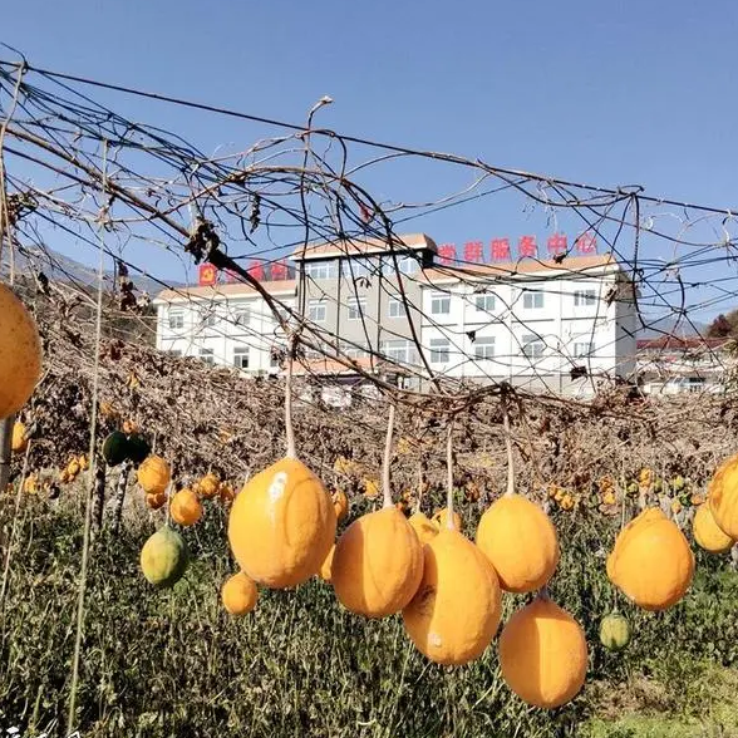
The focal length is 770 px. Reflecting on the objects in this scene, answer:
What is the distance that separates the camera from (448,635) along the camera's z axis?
1.50 meters

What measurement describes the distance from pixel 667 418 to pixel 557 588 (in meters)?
4.45

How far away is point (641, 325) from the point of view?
349 cm

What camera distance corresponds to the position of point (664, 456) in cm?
512

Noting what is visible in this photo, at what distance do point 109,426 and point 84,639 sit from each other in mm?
3513

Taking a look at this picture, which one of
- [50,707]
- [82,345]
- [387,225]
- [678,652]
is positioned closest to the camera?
[387,225]

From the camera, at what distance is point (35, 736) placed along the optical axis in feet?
9.23

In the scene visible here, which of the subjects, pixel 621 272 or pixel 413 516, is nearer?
pixel 413 516

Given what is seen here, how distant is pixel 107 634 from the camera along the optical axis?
4024 millimetres

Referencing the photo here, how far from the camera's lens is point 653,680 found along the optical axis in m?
6.42

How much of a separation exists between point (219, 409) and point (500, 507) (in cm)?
452

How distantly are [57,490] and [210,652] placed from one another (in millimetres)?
5403

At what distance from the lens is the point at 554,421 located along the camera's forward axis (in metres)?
3.77

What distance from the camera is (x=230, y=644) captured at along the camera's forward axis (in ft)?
14.6

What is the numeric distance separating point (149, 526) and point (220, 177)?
926 cm

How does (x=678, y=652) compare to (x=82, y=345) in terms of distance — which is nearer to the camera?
(x=82, y=345)

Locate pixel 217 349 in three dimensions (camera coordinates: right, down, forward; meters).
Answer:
(-5.81, -0.75, 29.51)

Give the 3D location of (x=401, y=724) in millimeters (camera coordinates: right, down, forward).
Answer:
(164, 1822, 3918)

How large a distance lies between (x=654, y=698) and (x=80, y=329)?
512cm

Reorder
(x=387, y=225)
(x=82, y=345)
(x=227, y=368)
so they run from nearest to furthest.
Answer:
(x=387, y=225) < (x=82, y=345) < (x=227, y=368)

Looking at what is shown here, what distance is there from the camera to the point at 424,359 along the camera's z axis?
1940mm

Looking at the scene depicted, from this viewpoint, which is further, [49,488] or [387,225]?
[49,488]

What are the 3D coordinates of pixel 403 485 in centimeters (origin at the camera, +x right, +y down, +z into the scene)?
(35, 117, 771)
